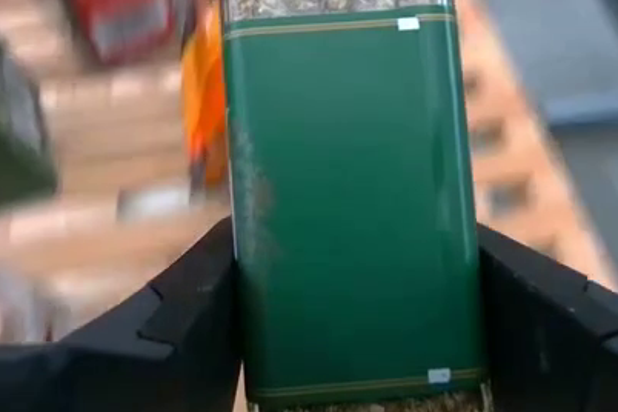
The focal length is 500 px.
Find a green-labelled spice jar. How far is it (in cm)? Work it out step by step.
Pixel: (354, 179)
Edges: (231, 172), (468, 153)
Apparent size = √((468 - 231)² + (172 - 153)²) = 238 px
True size ≈ 4.0 cm
Depth = focal length · true size / apparent size = 500 · 4.0 / 238 = 8.4 cm
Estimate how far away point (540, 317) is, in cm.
7.1
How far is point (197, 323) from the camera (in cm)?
6.6
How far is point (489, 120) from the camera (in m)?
0.220
